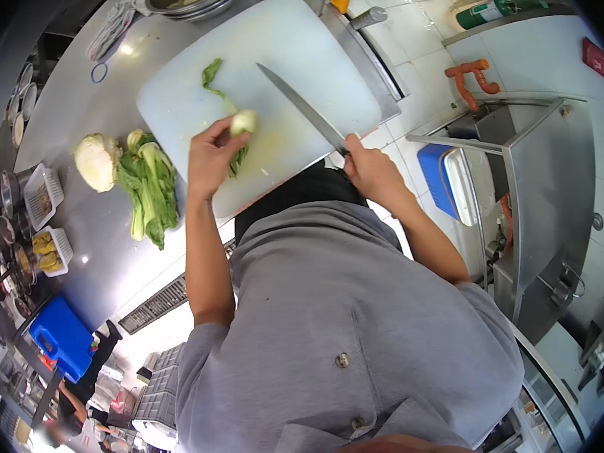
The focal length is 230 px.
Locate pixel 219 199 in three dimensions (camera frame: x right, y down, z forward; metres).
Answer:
(-0.158, -0.052, 0.424)

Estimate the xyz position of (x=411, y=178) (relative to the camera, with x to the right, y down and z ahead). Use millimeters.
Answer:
(706, -311, 1356)

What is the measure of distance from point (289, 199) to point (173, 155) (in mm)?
291

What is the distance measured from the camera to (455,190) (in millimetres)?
1030

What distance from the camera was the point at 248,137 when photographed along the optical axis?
0.324m

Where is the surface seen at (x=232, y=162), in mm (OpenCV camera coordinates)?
(-118, -111, 376)

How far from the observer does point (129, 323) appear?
1.705 m

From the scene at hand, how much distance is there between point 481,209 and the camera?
1.054 m

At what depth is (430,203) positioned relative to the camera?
1.416m

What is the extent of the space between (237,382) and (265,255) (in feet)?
0.634

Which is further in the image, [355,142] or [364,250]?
[355,142]

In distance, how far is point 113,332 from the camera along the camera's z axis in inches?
65.33

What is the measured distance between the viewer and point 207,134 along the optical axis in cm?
29.7

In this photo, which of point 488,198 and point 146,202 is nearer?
point 146,202

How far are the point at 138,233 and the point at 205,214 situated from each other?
9.75 inches

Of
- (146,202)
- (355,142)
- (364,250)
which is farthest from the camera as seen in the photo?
(146,202)

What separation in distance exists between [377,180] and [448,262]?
0.189 meters

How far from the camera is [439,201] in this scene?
132.9 centimetres

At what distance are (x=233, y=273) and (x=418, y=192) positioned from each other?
4.446ft

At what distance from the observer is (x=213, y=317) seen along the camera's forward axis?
0.342 m

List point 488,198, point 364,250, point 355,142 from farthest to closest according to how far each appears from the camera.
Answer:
point 488,198, point 355,142, point 364,250

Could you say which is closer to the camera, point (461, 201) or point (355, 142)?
point (355, 142)

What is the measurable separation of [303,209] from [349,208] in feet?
0.258
